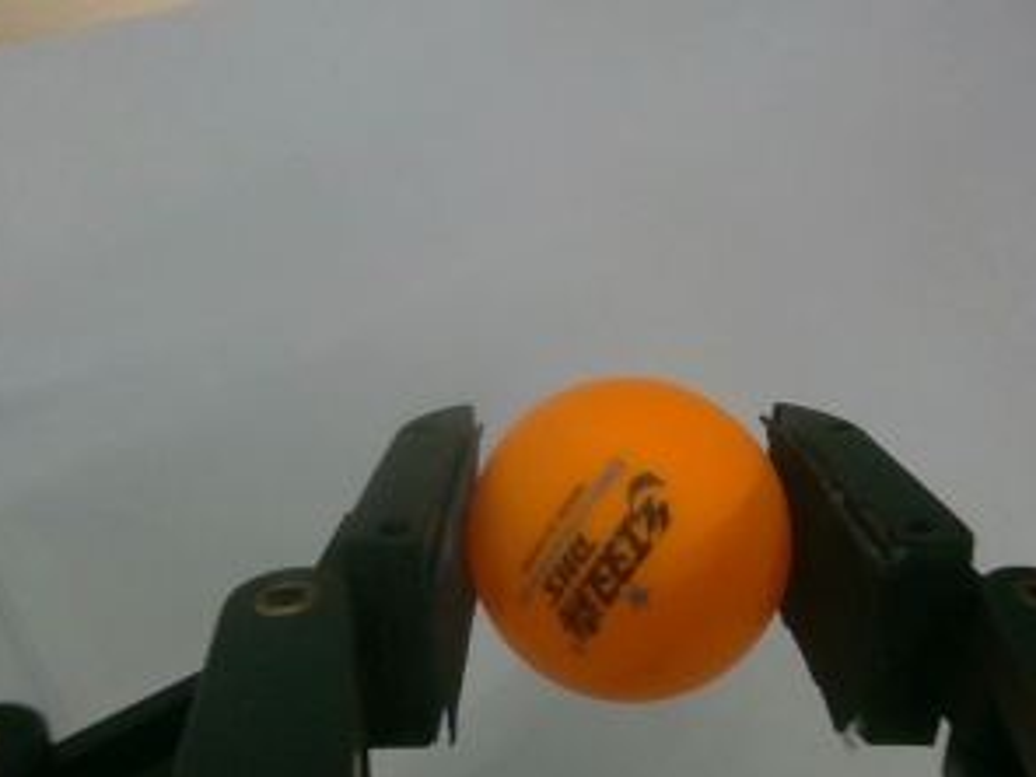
Estimate the orange ball seen at (628, 526)'s real width, not how big it looks in the image. About 36 mm
